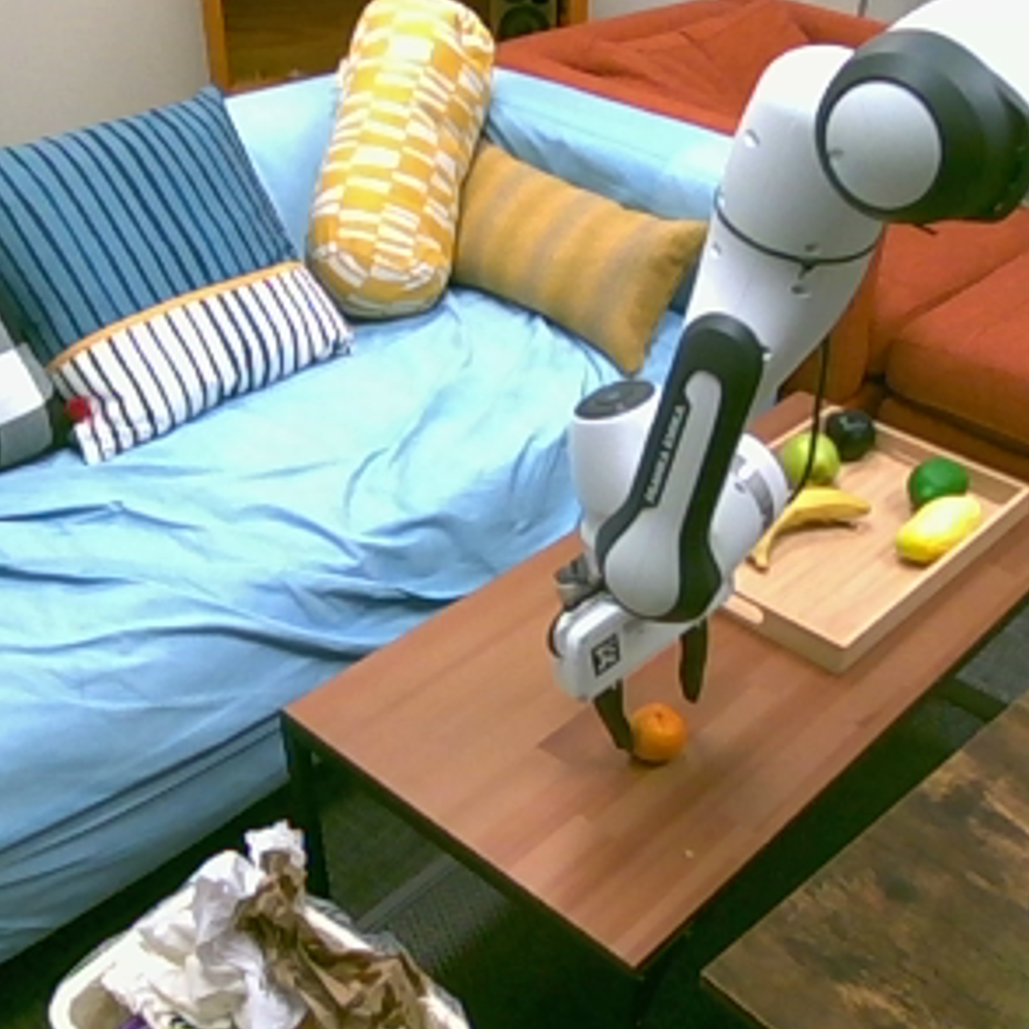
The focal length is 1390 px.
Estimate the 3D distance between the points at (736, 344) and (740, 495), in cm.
16.4
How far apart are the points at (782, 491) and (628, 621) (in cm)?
18.7
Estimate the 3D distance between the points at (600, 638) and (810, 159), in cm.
46.6
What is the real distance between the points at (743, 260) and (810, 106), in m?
0.110
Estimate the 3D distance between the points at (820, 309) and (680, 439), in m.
0.128
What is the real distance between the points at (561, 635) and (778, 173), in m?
0.444
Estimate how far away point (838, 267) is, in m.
0.905
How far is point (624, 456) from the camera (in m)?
1.090
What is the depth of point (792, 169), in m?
0.862
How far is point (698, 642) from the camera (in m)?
1.278
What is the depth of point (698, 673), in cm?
129.4
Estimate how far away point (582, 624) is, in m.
1.159
